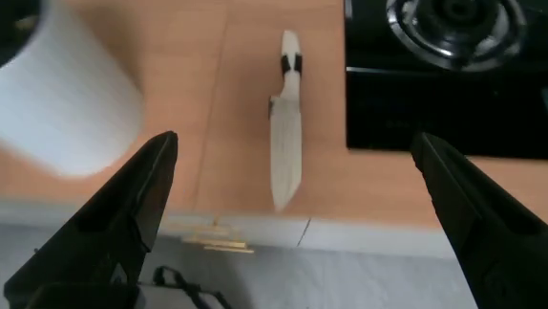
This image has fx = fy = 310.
Input: In this picture, how far from the camera is point column 233, row 117 in millimeters?
Output: about 443 mm
Input: Camera-to-point column 329, row 55 range in millimeters?
Output: about 481 mm
Input: Could you figure out which of point column 52, row 21 and point column 347, row 110 is farther away?
Output: point column 347, row 110
